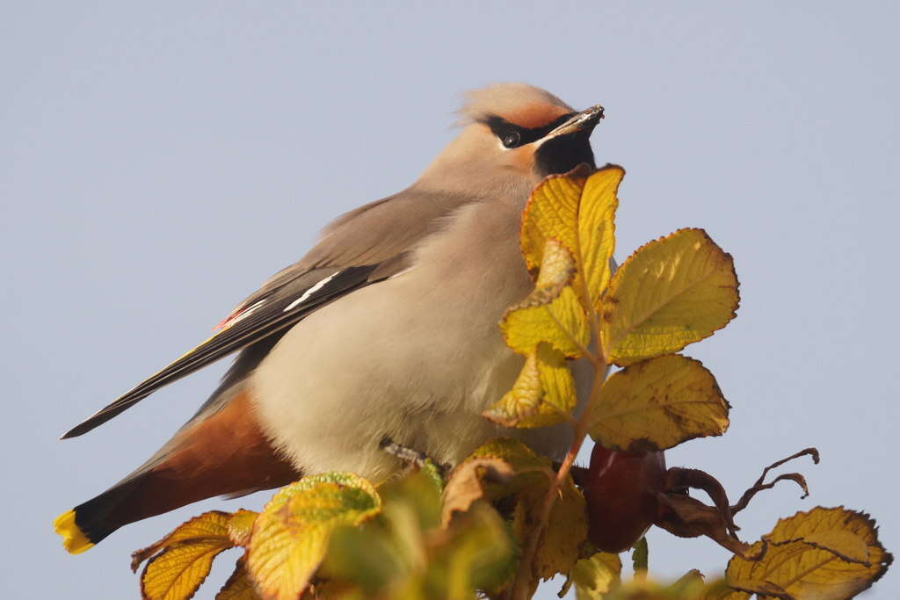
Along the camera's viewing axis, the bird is 41.4 cm out.
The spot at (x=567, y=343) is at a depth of 29.0 cm.
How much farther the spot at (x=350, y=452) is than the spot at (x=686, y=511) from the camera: 9.6 cm.
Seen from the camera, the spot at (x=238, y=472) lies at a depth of 43.4 cm.
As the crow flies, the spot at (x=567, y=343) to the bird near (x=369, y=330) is 13.0 cm.
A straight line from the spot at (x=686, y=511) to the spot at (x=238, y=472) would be 15.6 cm long.
